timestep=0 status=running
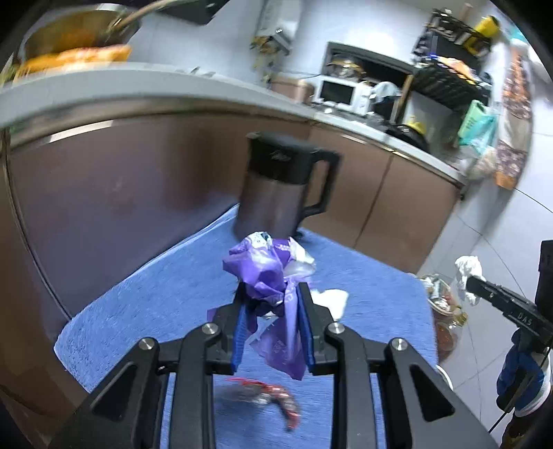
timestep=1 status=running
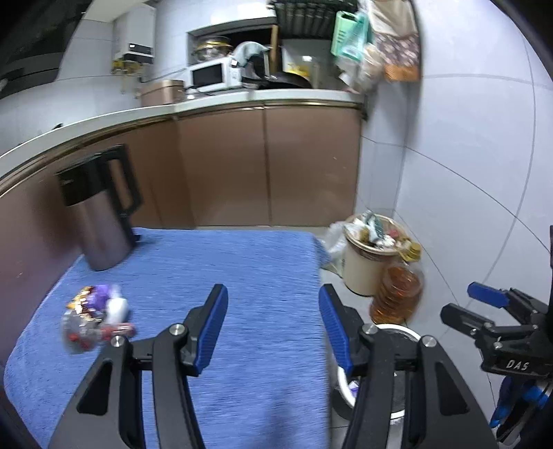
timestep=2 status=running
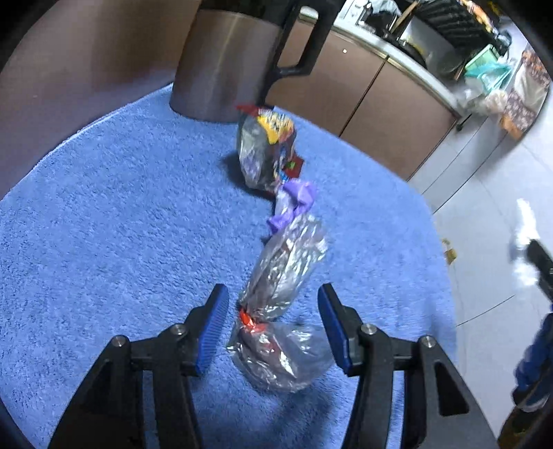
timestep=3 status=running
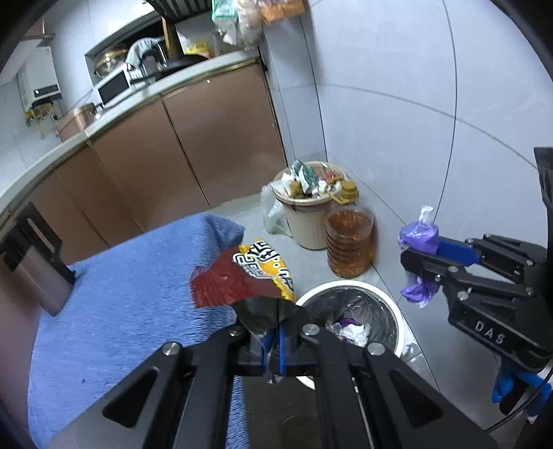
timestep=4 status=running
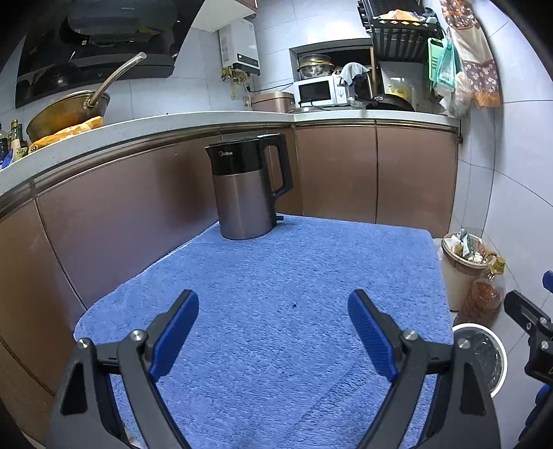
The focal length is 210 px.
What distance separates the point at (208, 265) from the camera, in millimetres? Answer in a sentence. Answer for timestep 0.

The point at (208, 265) sits about 395 mm away.

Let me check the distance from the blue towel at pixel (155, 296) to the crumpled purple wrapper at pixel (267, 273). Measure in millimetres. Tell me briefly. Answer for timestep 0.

approx 294 mm

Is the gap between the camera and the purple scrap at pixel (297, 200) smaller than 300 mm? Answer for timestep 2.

yep

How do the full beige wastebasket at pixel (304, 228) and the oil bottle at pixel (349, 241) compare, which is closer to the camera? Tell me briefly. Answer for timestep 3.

The oil bottle.

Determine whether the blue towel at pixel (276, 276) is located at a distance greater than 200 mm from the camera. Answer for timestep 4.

yep

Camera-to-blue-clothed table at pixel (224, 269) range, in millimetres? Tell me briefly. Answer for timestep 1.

About 360 mm.

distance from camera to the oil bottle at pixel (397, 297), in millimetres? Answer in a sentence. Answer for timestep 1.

The camera is 604 mm from the oil bottle at pixel (397, 297).

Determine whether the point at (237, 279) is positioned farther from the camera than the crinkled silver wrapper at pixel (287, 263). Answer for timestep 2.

yep

